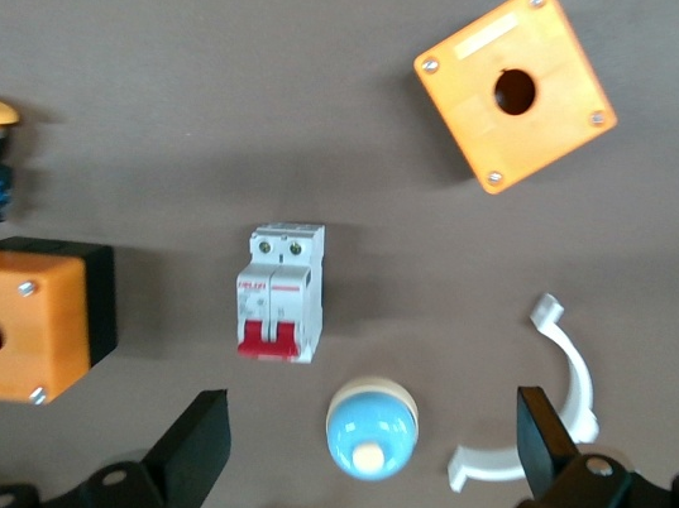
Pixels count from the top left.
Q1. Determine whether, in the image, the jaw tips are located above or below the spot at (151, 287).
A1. below

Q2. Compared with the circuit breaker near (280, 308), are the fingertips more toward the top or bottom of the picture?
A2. bottom

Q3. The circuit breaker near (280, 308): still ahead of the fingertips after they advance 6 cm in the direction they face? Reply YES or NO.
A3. YES

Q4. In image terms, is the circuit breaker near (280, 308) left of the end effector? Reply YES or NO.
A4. YES

